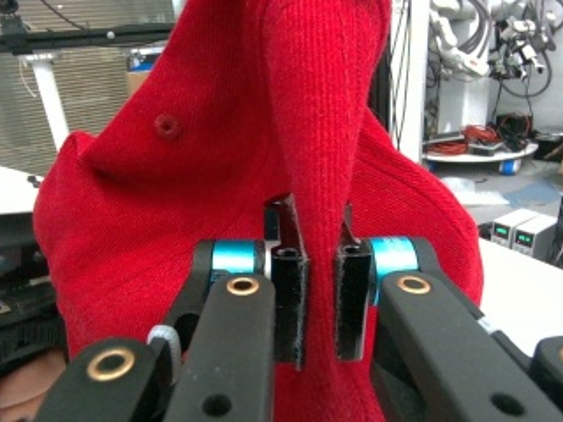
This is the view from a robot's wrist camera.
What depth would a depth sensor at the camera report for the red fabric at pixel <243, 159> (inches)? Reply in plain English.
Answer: Looks like 5.2 inches.
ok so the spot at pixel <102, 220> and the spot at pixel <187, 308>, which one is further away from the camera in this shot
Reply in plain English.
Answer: The spot at pixel <102, 220> is deeper.
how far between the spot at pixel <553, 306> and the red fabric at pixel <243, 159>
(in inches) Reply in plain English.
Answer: Somewhere around 17.0 inches.
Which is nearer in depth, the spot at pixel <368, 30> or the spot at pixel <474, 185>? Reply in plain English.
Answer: Looks like the spot at pixel <368, 30>.
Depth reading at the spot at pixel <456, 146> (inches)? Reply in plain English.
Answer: The camera is 109.0 inches from the spot at pixel <456, 146>.
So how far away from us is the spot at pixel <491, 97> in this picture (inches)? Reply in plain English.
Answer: Somewhere near 118.8 inches.
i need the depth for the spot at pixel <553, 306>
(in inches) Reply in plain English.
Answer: Roughly 16.4 inches.
